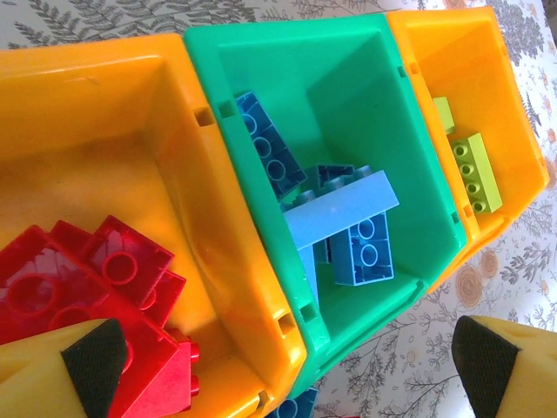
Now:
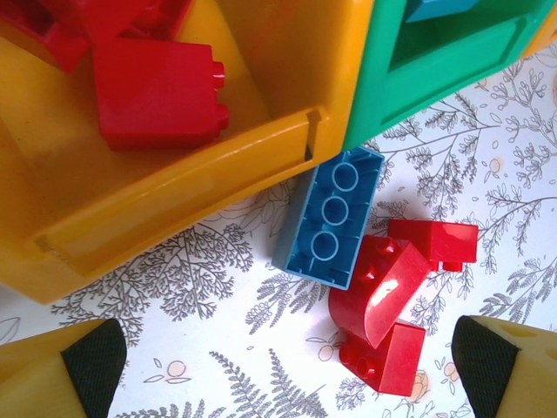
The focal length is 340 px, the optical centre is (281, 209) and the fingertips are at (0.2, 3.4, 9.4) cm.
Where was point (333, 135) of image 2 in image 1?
[278, 402]
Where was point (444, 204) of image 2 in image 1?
[369, 397]
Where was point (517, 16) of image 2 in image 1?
[417, 279]
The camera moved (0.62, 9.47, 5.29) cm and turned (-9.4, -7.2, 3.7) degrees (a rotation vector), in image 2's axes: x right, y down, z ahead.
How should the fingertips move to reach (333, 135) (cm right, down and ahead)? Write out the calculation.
Same point in image 1: (278, 402)
Lens distortion: small
Without the rotation = (278, 402) rotated by (9.4, 7.2, -3.7) degrees = (330, 334)
Shift in y = 334 − 135 = 199 px
Pixels from centre = 334 − 209 = 125 px
Depth = (focal length × move down − pixels from centre × move ahead) ÷ shift = (340 × 9.47 − 125 × 5.29) ÷ 199 = (3219.8 − 661.25) ÷ 199 = 2558.55 ÷ 199 = 12.9 cm
Right of the camera = (x − centre x) × depth ÷ focal length = (333 − 281) × 12.9 ÷ 340 = 2.0 cm
Down from the camera = (y − centre y) × depth ÷ focal length = (135 − 209) × 12.9 ÷ 340 = -2.8 cm
From the fingertips = (right, down, depth) − fingertips = (2.0, -2.8, 12.9) − (0.2, 3.4, 9.4) = (1.8, -6.2, 3.5) cm
Is that point where the fingertips would close? no
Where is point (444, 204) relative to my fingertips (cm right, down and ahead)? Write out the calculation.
Same point in image 1: (369, 397)
Lens distortion: small
Without the rotation = (369, 397) rotated by (9.4, 7.2, -3.7) degrees = (418, 329)
Shift in y = 329 − 204 = 125 px
Pixels from centre = 329 − 209 = 120 px
Depth = (focal length × move down − pixels from centre × move ahead) ÷ shift = (340 × 9.47 − 120 × 5.29) ÷ 125 = (3219.8 − 634.8) ÷ 125 = 2585 ÷ 125 = 20.7 cm
Right of the camera = (x − centre x) × depth ÷ focal length = (444 − 281) × 20.7 ÷ 340 = 9.9 cm
Down from the camera = (y − centre y) × depth ÷ focal length = (204 − 209) × 20.7 ÷ 340 = -0.3 cm
From the fingertips = (right, down, depth) − fingertips = (9.9, -0.3, 20.7) − (0.2, 3.4, 9.4) = (9.7, -3.7, 11.3) cm
Is that point where the fingertips would close? no
